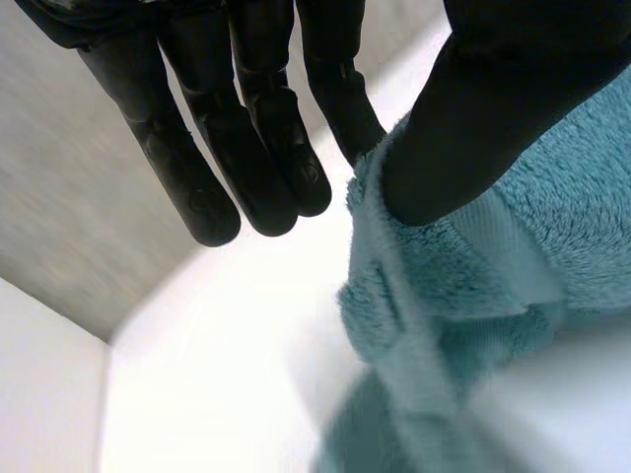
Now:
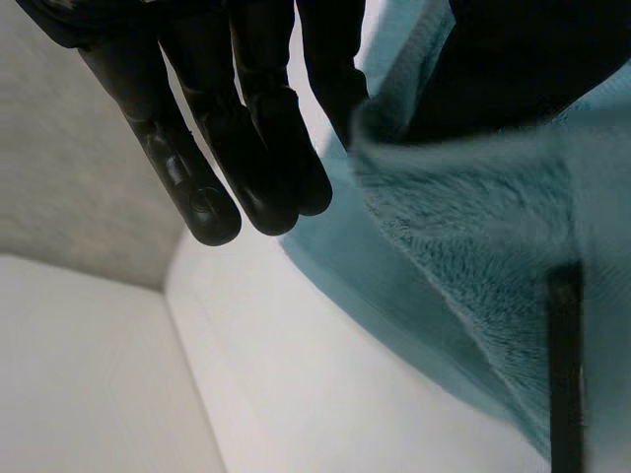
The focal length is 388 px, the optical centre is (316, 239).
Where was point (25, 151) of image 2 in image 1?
[38, 168]
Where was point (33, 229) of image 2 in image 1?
[8, 239]
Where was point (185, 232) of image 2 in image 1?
[157, 289]
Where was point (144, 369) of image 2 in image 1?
[50, 438]
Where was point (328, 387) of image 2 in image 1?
out of view
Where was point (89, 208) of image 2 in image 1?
[73, 238]
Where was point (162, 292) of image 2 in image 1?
[108, 343]
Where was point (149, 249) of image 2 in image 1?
[114, 295]
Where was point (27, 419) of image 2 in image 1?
out of view
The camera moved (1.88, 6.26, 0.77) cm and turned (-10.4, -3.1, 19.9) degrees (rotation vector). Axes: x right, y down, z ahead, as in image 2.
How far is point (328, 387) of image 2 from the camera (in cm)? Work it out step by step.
Same point in image 1: out of view, so can't triangulate
Depth ≈ 30.0 cm
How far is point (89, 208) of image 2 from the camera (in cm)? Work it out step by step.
Same point in image 1: (73, 238)
Lens distortion: small
Corrected for the turn = (73, 238) rotated by (10.4, 3.1, -19.9) degrees = (103, 247)
Parallax in y = 247 − 208 = 39 px
Pixels from centre = 247 − 239 = 8 px
Depth = (focal length × move down − pixels from centre × move ahead) ÷ parallax = (388 × 6.26 − 8 × 0.77) ÷ 39 = (2428.88 − 6.16) ÷ 39 = 2422.72 ÷ 39 = 62.1 cm
